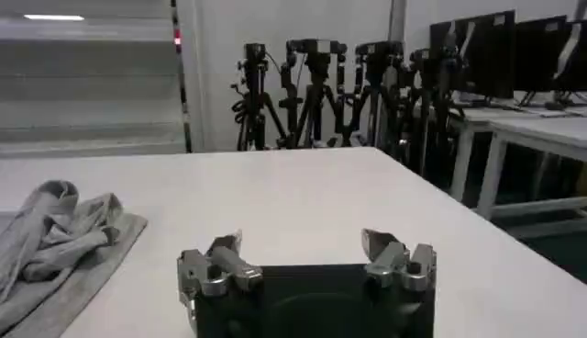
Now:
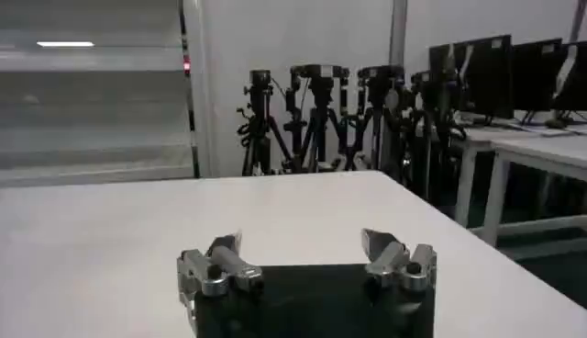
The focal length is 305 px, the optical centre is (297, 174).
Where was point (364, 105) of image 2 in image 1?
[362, 83]
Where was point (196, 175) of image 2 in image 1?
[188, 150]
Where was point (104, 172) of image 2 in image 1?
[93, 148]
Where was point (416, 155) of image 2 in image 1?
[413, 135]
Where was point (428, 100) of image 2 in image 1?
[427, 79]
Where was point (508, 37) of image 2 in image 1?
[512, 14]
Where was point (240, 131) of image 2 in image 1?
[234, 108]
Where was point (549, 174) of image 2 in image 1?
[546, 154]
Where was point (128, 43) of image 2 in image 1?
[116, 13]
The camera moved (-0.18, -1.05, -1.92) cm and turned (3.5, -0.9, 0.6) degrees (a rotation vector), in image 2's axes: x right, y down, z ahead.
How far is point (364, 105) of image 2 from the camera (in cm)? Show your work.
In image 1: (362, 83)
Lens distortion: small
Without the rotation = (362, 83) rotated by (-3.5, 0.9, -0.6) degrees = (365, 102)
Parallax in y = 102 − 105 = -3 px, too small to triangulate
Depth by eye ≈ 150.0 cm
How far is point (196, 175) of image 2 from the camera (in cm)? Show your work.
In image 1: (188, 150)
Lens distortion: small
Without the rotation = (188, 150) rotated by (-3.5, 0.9, -0.6) degrees = (194, 170)
Parallax in y = 170 − 175 = -5 px, too small to triangulate
Depth by eye ≈ 97.6 cm
